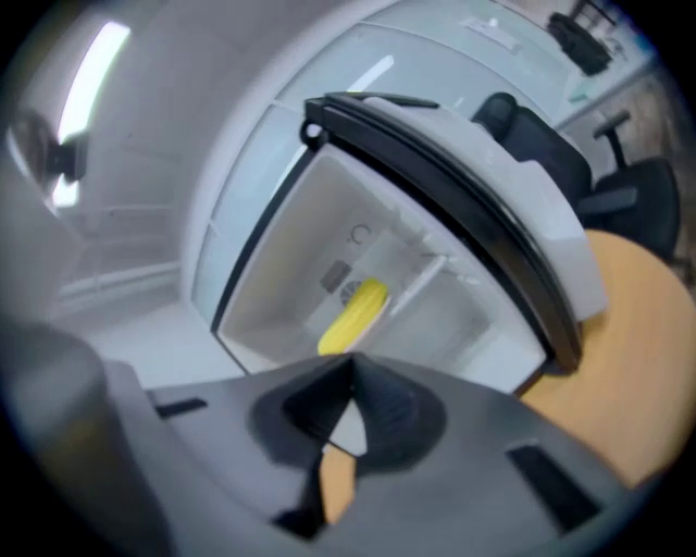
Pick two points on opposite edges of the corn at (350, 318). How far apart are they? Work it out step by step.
Actual size ≈ 4.2 cm
Opposite edges: (342, 312), (365, 329)
Apparent size = sqrt((365 - 342)^2 + (329 - 312)^2) = 29 px
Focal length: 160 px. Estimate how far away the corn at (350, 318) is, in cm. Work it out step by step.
Depth = focal length * actual size / apparent size = 160 * 4.2 / 29 = 23.2 cm
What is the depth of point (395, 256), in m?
0.354
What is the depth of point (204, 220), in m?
1.073
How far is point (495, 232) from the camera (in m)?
0.104
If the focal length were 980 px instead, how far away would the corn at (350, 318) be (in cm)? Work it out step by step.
Depth = focal length * actual size / apparent size = 980 * 4.2 / 29 = 141.9 cm
